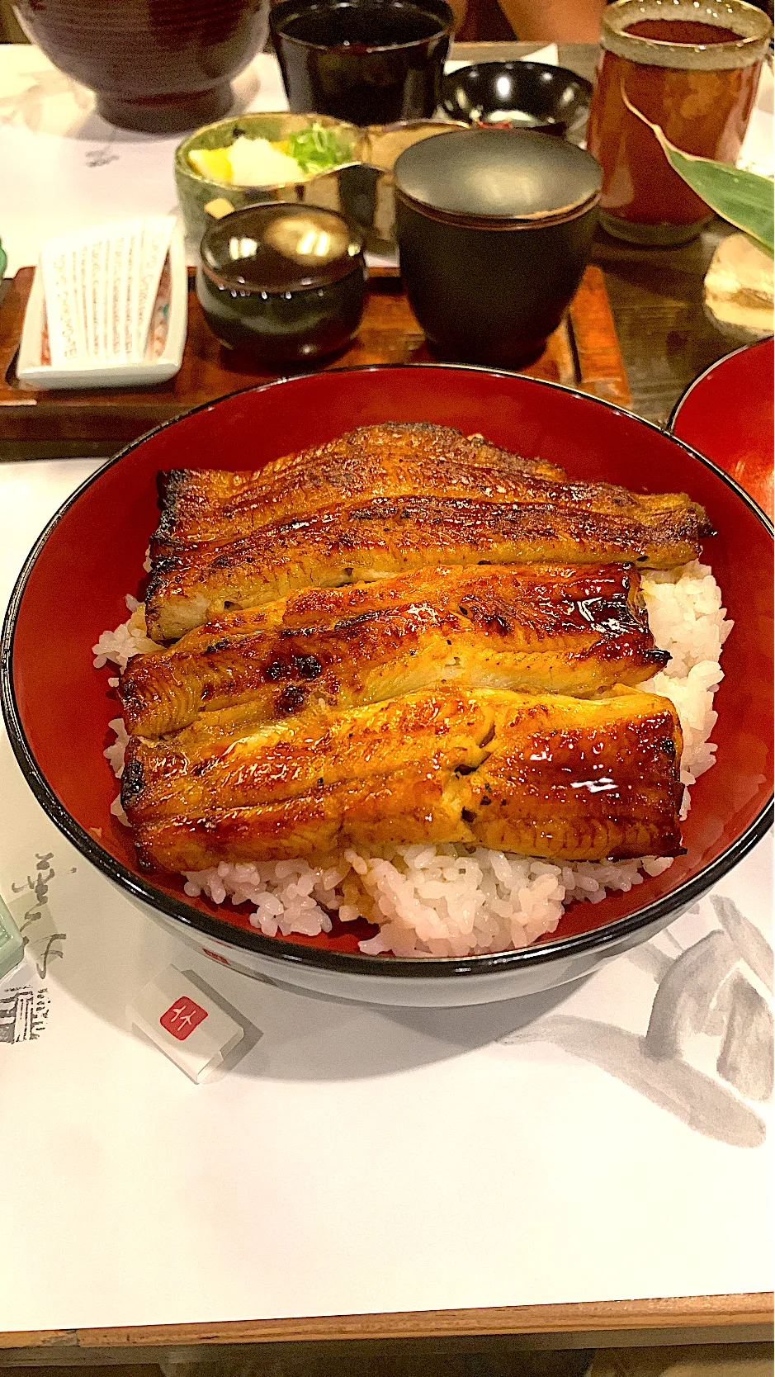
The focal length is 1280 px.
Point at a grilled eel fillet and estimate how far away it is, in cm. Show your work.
Location: (389, 523)
Opposite edges: (154, 540), (700, 507)
Apparent span = √((700 - 154)² + (540 - 507)²) = 547 px
Real span ≈ 14.9 cm
Depth = focal length · real span / apparent span = 1280 · 14.9 / 547 = 34.9 cm
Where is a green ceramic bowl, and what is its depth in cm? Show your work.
Location: (243, 195)
Opposite edges: (177, 196), (343, 120)
Apparent span = √((343 - 177)² + (196 - 120)²) = 183 px
Real span ≈ 7.4 cm
Depth = focal length · real span / apparent span = 1280 · 7.4 / 183 = 51.8 cm
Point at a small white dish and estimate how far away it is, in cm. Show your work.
Location: (102, 369)
Opposite edges: (16, 373), (187, 310)
Apparent span = √((187 - 16)² + (373 - 310)²) = 182 px
Real span ≈ 6.4 cm
Depth = focal length · real span / apparent span = 1280 · 6.4 / 182 = 45.0 cm
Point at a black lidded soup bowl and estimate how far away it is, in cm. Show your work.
Location: (493, 238)
Opposite edges: (476, 362), (509, 131)
Apparent span = √((509 - 476)² + (362 - 131)²) = 233 px
Real span ≈ 7.8 cm
Depth = focal length · real span / apparent span = 1280 · 7.8 / 233 = 42.8 cm
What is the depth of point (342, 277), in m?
0.444
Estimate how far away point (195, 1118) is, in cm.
30.1
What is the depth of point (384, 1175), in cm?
29.5
